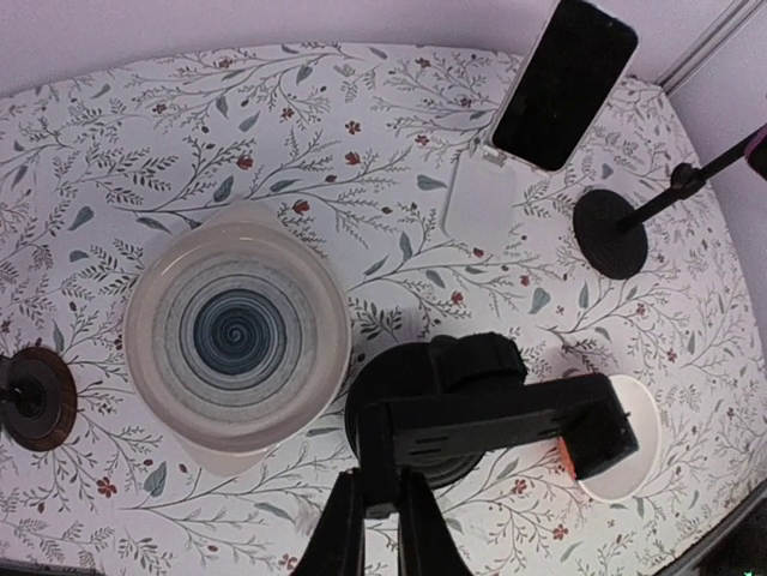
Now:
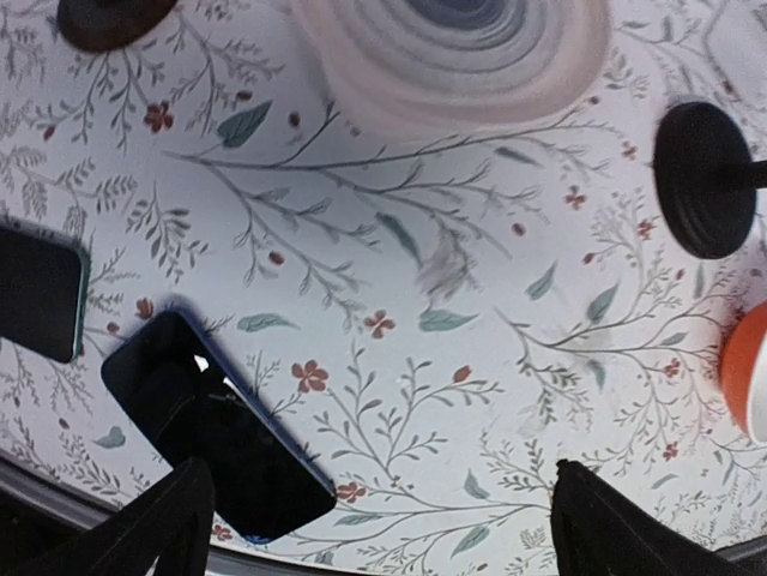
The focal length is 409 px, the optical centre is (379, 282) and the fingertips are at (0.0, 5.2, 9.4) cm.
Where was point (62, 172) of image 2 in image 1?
[63, 531]
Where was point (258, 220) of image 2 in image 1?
[192, 531]
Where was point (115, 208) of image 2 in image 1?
[108, 546]
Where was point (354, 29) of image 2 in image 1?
[181, 397]
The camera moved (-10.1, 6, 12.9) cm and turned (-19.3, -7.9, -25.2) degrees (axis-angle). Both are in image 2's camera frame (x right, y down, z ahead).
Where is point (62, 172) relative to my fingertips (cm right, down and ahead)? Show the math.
Same point in image 1: (63, 531)
Lens distortion: too large to triangulate
Depth ~ 18.3 cm
Right of the camera ~ -18.5 cm
Down from the camera ~ -6.4 cm
From the fingertips = (right, down, depth) - fingertips = (-18.5, -6.4, 18.3) - (0.0, 5.2, 9.4) = (-18.5, -11.6, 8.9) cm
Between the fingers? no
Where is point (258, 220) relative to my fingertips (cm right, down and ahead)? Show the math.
Same point in image 1: (192, 531)
Lens distortion: too large to triangulate
Depth ~ 19.9 cm
Right of the camera ~ -6.1 cm
Down from the camera ~ -3.1 cm
From the fingertips = (right, down, depth) - fingertips = (-6.1, -3.1, 19.9) - (0.0, 5.2, 9.4) = (-6.1, -8.3, 10.5) cm
Between the fingers? no
